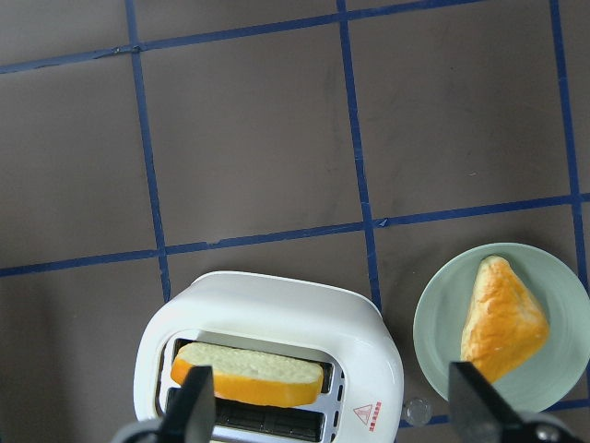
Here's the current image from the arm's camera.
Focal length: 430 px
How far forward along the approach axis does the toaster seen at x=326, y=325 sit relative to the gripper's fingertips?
Looks like 18.9 cm.
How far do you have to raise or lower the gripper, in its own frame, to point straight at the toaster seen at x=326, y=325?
Move 4.5 cm down.
